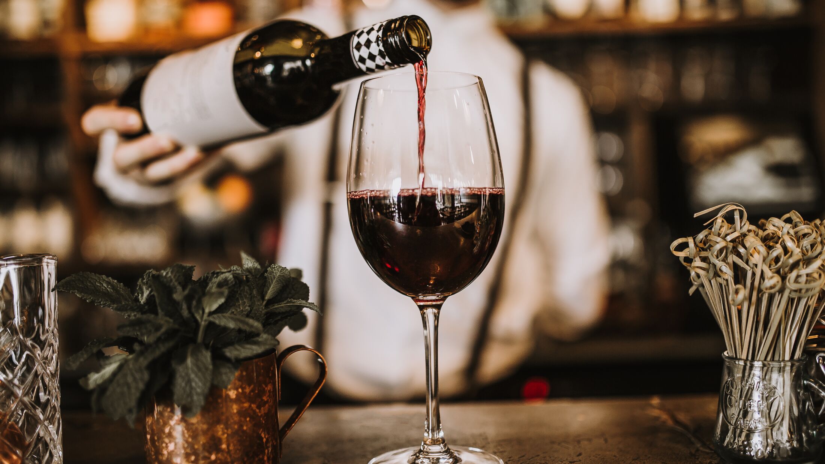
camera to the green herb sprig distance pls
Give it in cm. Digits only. 68.6
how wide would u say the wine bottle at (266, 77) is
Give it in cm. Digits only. 8.9
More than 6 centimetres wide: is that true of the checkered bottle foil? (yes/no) no
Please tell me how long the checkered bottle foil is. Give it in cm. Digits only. 5.8
